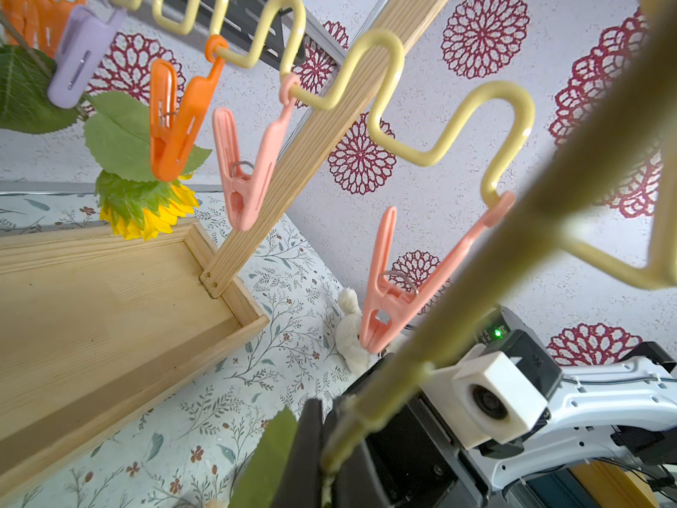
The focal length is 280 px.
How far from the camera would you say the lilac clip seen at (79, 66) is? Around 6.9 inches.
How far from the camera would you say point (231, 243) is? Around 18.2 inches.
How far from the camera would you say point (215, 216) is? Around 25.3 inches.
